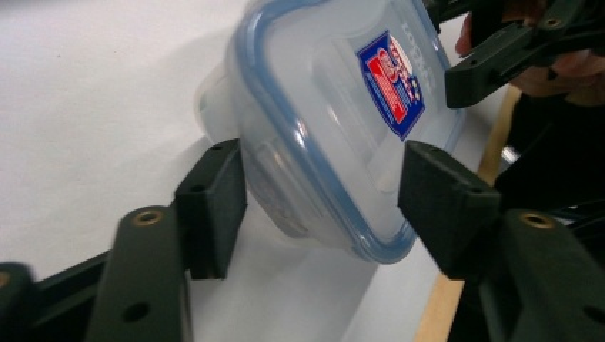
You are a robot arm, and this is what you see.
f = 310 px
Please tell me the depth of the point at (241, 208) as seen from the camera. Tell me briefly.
It's roughly 0.104 meters from the lens.

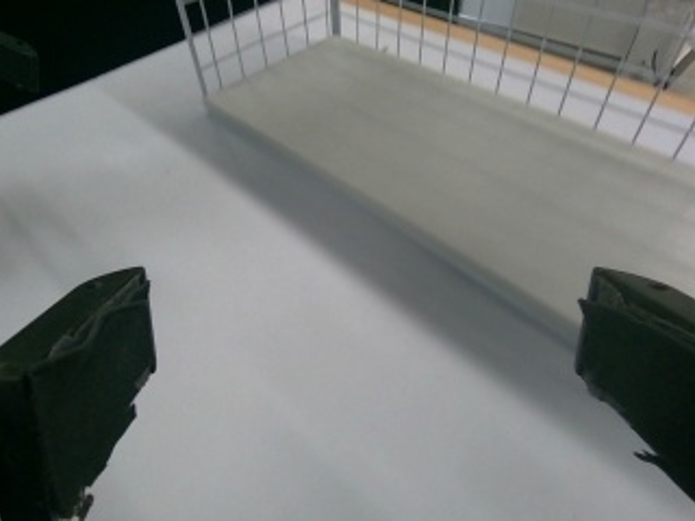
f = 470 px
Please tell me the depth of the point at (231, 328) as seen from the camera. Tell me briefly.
It's roughly 0.253 meters from the lens.

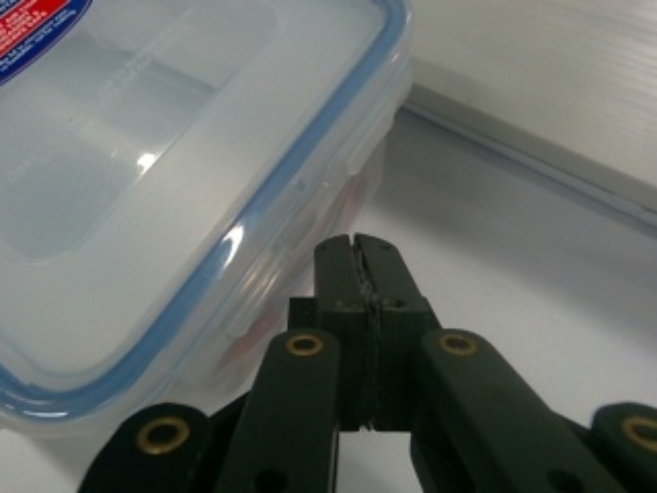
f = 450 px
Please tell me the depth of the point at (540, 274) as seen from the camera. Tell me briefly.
It's roughly 0.143 meters from the lens.

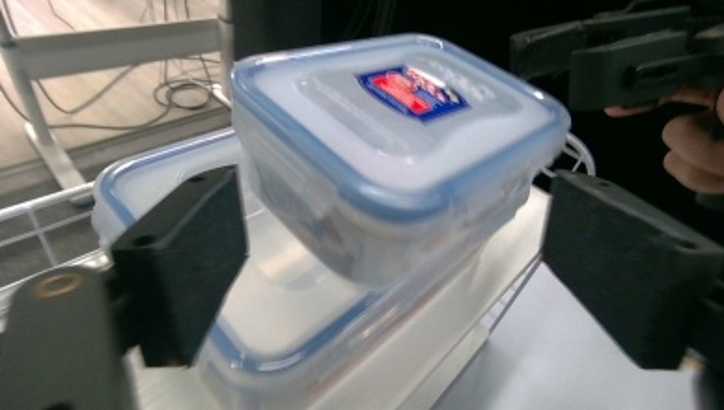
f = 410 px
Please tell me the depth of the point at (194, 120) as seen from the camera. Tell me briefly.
It's roughly 1.765 meters from the lens.

